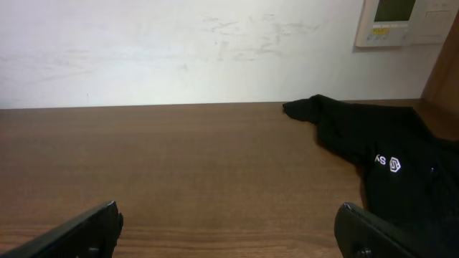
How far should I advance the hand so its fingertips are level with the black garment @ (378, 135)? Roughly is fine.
31 cm.
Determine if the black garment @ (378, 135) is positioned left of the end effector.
No.
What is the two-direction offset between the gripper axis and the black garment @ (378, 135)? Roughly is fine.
Right 27 cm, down 12 cm.
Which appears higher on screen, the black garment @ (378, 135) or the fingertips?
The black garment @ (378, 135).
